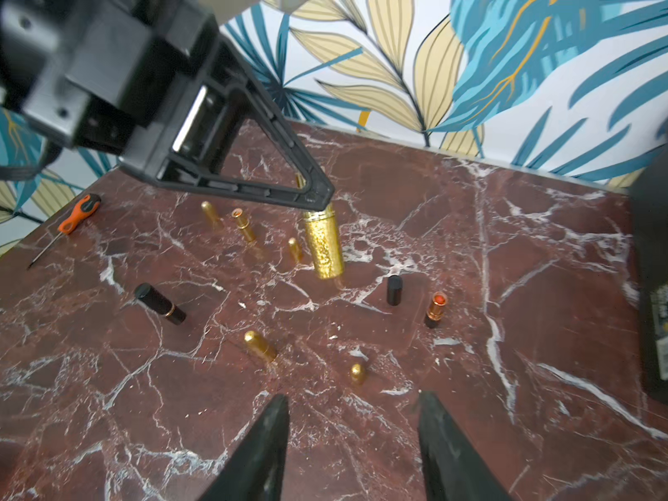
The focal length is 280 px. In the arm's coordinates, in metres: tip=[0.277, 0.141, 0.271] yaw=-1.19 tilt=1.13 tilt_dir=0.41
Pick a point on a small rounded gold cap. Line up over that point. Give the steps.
Small rounded gold cap: pixel (358, 374)
Going straight down, the gripper lands at: (366, 461)
Error right in the picture ≈ -0.006 m
Error up in the picture ≈ 0.073 m
Picture right, in the arm's axes = (cos(yaw), sin(yaw)) = (cos(-1.19), sin(-1.19)) = (0.372, -0.928)
Picture up, in the arm's axes = (-sin(yaw), cos(yaw)) = (0.928, 0.372)
Move = error right · picture right + error up · picture up = -0.006 · (0.372, -0.928) + 0.073 · (0.928, 0.372) = (0.066, 0.033) m
Goal = tip + move = (0.277, 0.141) + (0.066, 0.033) = (0.343, 0.174) m
Distance to move = √(0.066² + 0.033²) = 0.074 m
Lined up to begin with (within 0.02 m)? 0.074 ≥ 0.02, so no
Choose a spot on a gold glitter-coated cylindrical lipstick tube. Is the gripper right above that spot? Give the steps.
Gold glitter-coated cylindrical lipstick tube: pixel (327, 242)
Going straight down, the gripper lands at: (366, 461)
Error right in the picture ≈ -0.016 m
Error up in the picture ≈ 0.084 m
Picture right, in the arm's axes = (cos(yaw), sin(yaw)) = (cos(-1.19), sin(-1.19)) = (0.372, -0.928)
Picture up, in the arm's axes = (-sin(yaw), cos(yaw)) = (0.928, 0.372)
Move = error right · picture right + error up · picture up = -0.016 · (0.372, -0.928) + 0.084 · (0.928, 0.372) = (0.072, 0.046) m
Goal = tip + move = (0.277, 0.141) + (0.072, 0.046) = (0.349, 0.187) m
Distance to move = √(0.072² + 0.046²) = 0.085 m
Lined up (within 0.02 m)? 0.085 ≥ 0.02, so no
